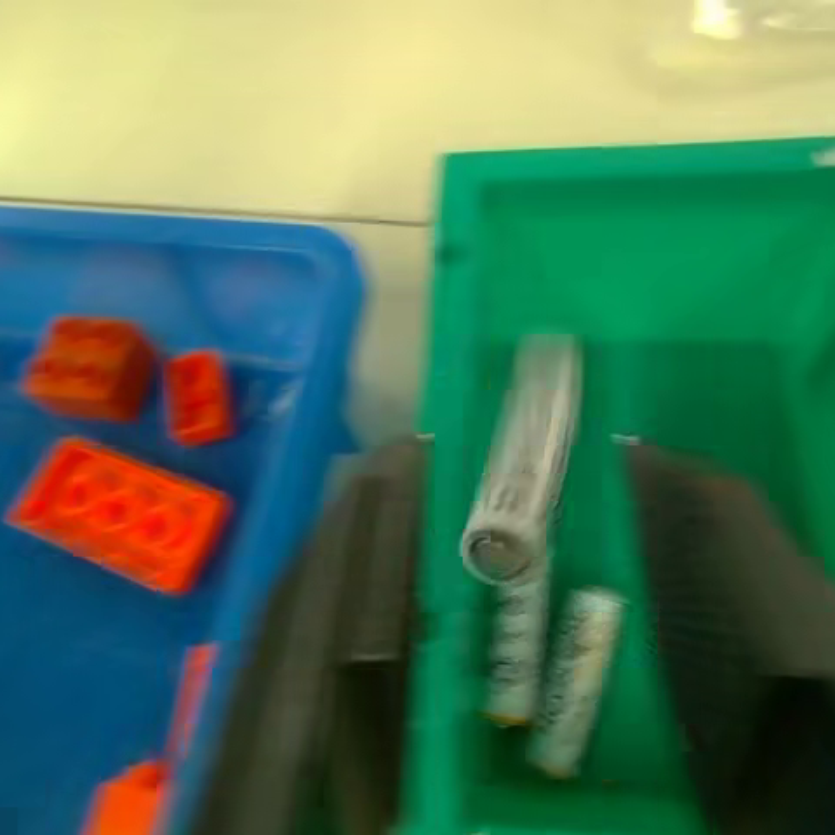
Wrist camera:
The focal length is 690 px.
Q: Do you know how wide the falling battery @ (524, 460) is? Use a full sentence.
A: Side to side, the width of the falling battery @ (524, 460) is about 0.8 inches.
